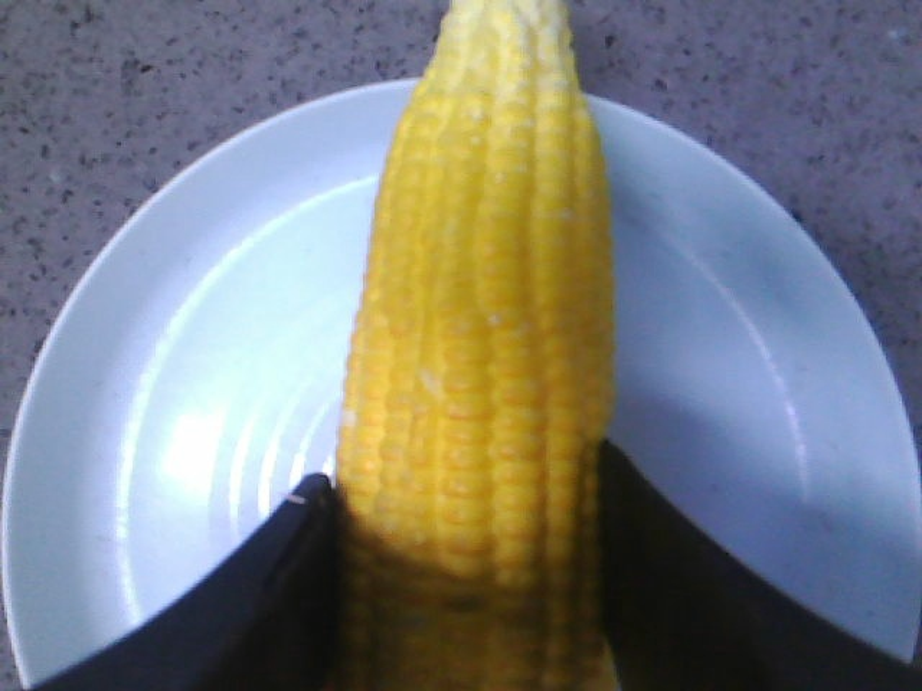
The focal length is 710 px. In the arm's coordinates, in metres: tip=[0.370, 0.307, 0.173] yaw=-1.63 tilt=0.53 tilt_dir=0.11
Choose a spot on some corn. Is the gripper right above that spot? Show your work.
Corn: pixel (484, 390)
Spot straight below the gripper: (474, 523)
Offset right in the image: about 0.004 m
Offset up in the image: about 0.020 m
Image right, in the arm's axes = (cos(yaw), sin(yaw)) = (cos(-1.63), sin(-1.63)) = (-0.059, -0.998)
Image up, in the arm's axes = (-sin(yaw), cos(yaw)) = (0.998, -0.059)
Move = offset right * image right + offset up * image up = 0.004 * (-0.059, -0.998) + 0.020 * (0.998, -0.059) = (0.020, -0.005) m
Goal = tip + move = (0.370, 0.307) + (0.020, -0.005) = (0.390, 0.302) m
Distance to move = sqrt(0.020^2 + (-0.005)^2) = 0.021 m
Lined up (within 0.02 m)? 0.021 >= 0.02, so no
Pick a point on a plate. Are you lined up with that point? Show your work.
Plate: pixel (173, 431)
Spot straight below the gripper: (474, 523)
Offset right in the image: about -0.072 m
Offset up in the image: about 0.017 m
Image right, in the arm's axes = (cos(yaw), sin(yaw)) = (cos(-1.63), sin(-1.63)) = (-0.059, -0.998)
Image up, in the arm's axes = (-sin(yaw), cos(yaw)) = (0.998, -0.059)
Move = offset right * image right + offset up * image up = -0.072 * (-0.059, -0.998) + 0.017 * (0.998, -0.059) = (0.021, 0.071) m
Goal = tip + move = (0.370, 0.307) + (0.021, 0.071) = (0.391, 0.378) m
Distance to move = sqrt(0.021^2 + 0.071^2) = 0.074 m
Lined up (within 0.02 m)? 0.074 >= 0.02, so no
